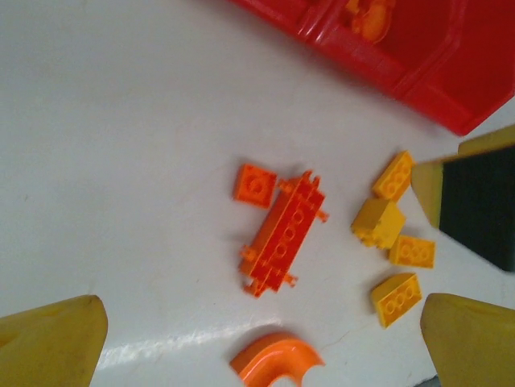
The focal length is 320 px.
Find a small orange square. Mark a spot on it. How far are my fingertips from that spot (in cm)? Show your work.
Where the fingertips would meet: pixel (263, 311), depth ≈ 9.4 cm
Small orange square: pixel (256, 181), depth ≈ 26.7 cm
Ahead = object depth - fingertip depth = 26.7 - 9.4 = 17.3 cm
Right of the fingertips ≈ -0.3 cm
Down from the fingertips ≈ -4.4 cm
Straight-line distance = sqrt(ahead^2 + right^2 + down^2) = sqrt(17.3^2 + (-0.3)^2 + (-4.4)^2) = 17.9 cm
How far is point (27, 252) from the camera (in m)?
0.200
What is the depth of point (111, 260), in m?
0.222
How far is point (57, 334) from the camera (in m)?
0.074
